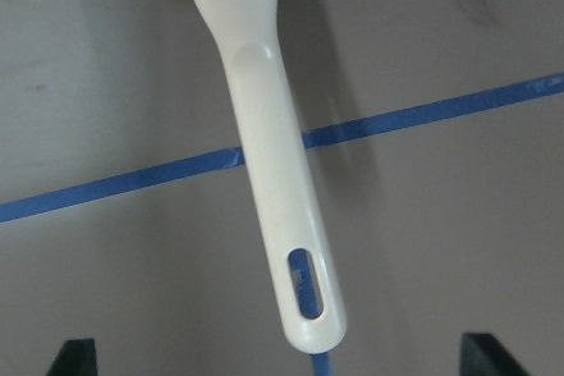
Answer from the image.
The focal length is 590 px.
fingertips to the brush at (251, 22), forward component along the tool axis only?
Answer:
~0.075 m
In this wrist-cam shot, should you move up or down to point straight at the brush at (251, 22)?
Answer:
up
How far left/right must the TCP travel to sit in line with the brush at (251, 22)?
Answer:
0.004 m to the left
